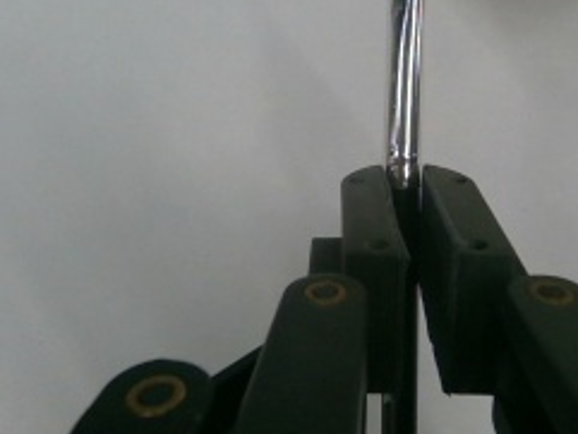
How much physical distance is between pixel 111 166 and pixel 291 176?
6.0 cm

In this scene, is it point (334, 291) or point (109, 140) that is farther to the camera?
point (109, 140)

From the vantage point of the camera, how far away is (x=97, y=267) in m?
0.175

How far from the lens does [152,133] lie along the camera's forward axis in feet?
0.589

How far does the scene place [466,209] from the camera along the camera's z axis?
0.276 ft

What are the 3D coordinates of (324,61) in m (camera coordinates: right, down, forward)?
(0.012, -0.053, 0.175)

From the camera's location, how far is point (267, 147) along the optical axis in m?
0.173

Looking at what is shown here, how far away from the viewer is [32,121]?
186 mm

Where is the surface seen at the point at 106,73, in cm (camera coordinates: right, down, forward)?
(-6.2, -5.0, 18.5)

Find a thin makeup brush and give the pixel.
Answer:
[404, 34]

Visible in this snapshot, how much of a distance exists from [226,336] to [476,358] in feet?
0.339

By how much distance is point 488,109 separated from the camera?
6.50 inches

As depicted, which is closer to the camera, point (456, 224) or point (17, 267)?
point (456, 224)

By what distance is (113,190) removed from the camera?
0.585 feet

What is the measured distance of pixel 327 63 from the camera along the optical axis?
0.574 ft

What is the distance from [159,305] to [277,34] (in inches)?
3.85

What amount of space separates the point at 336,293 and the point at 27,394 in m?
0.139
